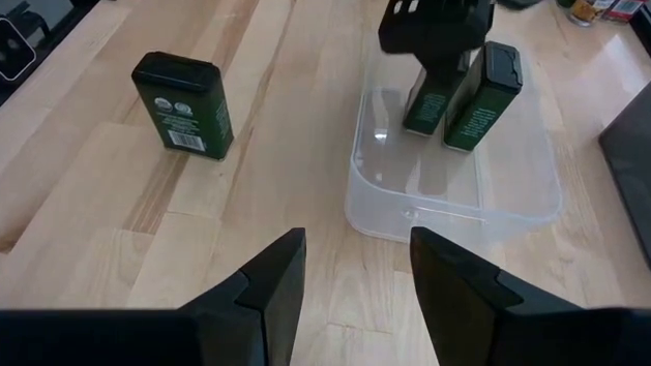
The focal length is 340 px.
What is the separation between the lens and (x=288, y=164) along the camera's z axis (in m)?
0.303

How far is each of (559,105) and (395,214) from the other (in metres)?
0.284

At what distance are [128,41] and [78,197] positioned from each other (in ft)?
0.655

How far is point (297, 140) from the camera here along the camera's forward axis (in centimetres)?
31.9

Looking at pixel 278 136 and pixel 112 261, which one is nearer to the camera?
pixel 112 261

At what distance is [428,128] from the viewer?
1.049 feet

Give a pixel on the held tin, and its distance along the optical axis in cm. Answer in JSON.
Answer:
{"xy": [426, 103], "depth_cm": 29.4}

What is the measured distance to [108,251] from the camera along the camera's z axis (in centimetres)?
24.5

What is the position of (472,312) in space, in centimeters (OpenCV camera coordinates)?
(3.0, 2.7, 6.8)

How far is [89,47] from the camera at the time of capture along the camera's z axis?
1.175ft

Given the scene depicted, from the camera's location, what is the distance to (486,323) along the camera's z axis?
0.064 meters

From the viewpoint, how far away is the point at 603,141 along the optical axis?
35.2 centimetres

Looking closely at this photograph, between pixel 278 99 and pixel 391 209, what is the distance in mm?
176

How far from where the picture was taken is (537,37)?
1.495 ft

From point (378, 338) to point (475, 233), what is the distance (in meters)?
0.104

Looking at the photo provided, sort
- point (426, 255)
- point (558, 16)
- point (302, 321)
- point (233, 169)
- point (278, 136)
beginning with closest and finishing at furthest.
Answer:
point (426, 255)
point (302, 321)
point (233, 169)
point (278, 136)
point (558, 16)

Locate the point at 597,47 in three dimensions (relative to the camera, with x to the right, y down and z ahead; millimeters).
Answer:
(375, -188, 457)

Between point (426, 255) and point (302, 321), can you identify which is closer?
point (426, 255)
